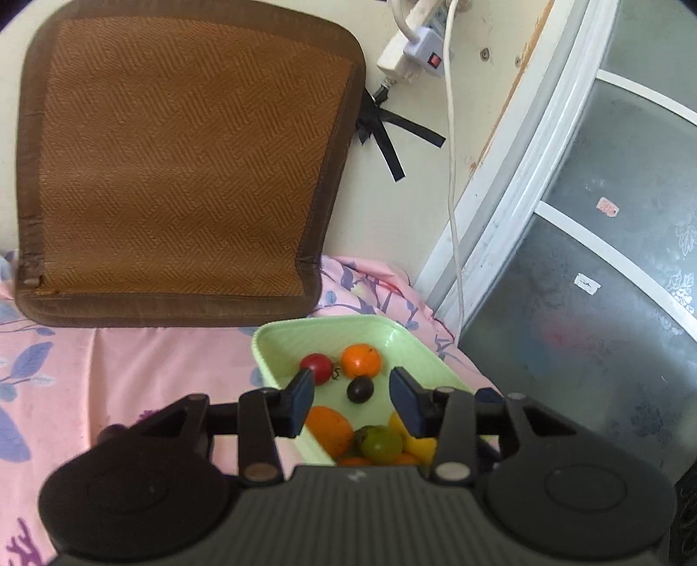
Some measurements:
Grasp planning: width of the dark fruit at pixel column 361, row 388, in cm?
2.4 centimeters
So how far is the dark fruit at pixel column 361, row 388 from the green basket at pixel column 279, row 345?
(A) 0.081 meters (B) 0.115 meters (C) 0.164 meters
(A)
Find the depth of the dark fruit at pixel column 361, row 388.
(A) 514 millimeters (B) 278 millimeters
(B)
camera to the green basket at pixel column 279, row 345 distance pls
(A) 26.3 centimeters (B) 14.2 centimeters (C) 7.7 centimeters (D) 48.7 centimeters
(A)
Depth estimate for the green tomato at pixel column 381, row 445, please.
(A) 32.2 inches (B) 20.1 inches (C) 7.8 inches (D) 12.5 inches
(C)
